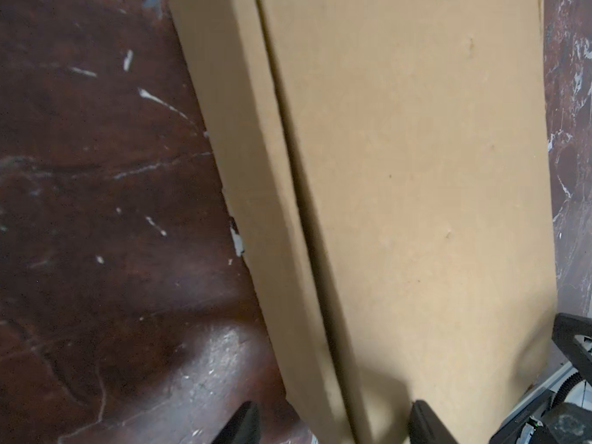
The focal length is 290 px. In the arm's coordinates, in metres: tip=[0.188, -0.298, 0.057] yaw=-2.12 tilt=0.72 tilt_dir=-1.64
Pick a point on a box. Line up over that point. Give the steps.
Box: pixel (416, 171)
Going straight down, the gripper lands at: (332, 420)
Error right in the image ~ 0.026 m
Error up in the image ~ 0.074 m
Image right, in the arm's axes = (cos(yaw), sin(yaw)) = (cos(-2.12), sin(-2.12)) = (-0.522, -0.853)
Image up, in the arm's axes = (-sin(yaw), cos(yaw)) = (0.853, -0.522)
Move = error right * image right + error up * image up = 0.026 * (-0.522, -0.853) + 0.074 * (0.853, -0.522) = (0.050, -0.061) m
Target = tip + move = (0.188, -0.298) + (0.050, -0.061) = (0.238, -0.359) m
Length of the move = sqrt(0.050**2 + (-0.061)**2) = 0.079 m
Lined up to begin with (within 0.02 m)? 0.079 >= 0.02, so no
